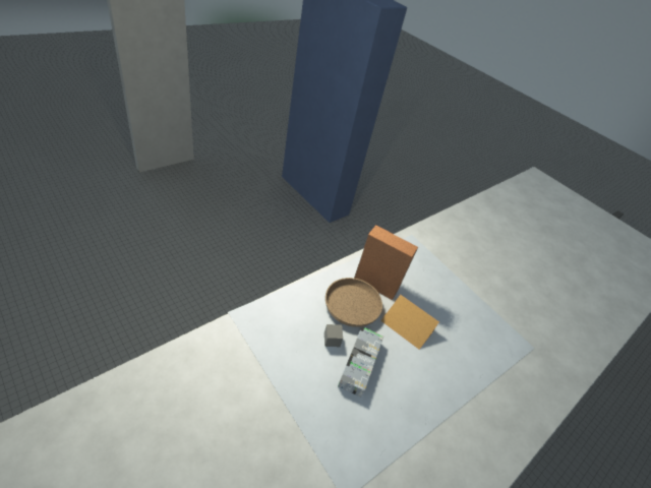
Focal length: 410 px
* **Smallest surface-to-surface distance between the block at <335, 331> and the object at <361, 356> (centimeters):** 3
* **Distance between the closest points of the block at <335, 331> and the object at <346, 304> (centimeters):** 2
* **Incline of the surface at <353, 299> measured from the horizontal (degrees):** 0
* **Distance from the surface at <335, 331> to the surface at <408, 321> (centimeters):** 19
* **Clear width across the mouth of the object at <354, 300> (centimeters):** 13
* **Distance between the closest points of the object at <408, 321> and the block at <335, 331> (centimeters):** 11
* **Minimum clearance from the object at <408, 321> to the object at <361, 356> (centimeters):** 5
